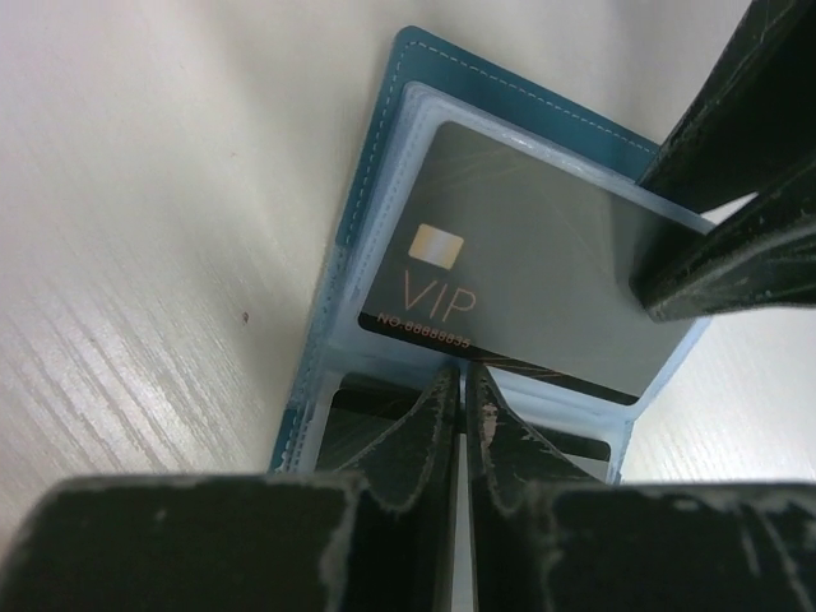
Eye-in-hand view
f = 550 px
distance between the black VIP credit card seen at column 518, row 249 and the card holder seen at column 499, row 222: 0.008 meters.
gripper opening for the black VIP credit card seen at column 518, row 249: 0.052 meters.
